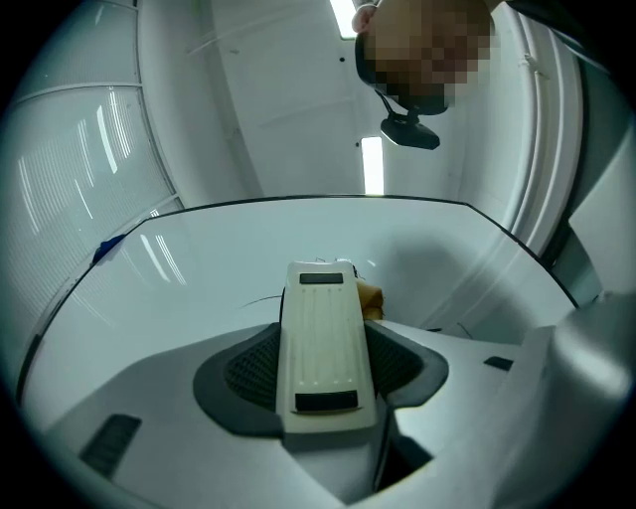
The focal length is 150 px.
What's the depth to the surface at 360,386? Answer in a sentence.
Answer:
By my estimate, the surface at 360,386 is 0.066 m from the camera.
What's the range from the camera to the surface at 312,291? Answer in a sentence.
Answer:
The surface at 312,291 sits 0.099 m from the camera.
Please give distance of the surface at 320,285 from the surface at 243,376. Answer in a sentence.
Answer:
The 3D distance between the surface at 320,285 and the surface at 243,376 comes to 0.068 m.
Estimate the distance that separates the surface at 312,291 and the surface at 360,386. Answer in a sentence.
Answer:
The distance of the surface at 312,291 from the surface at 360,386 is about 0.065 m.
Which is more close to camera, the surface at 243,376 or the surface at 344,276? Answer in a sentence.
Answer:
Of the surface at 344,276 and the surface at 243,376, the one nearer the lens is the surface at 243,376.
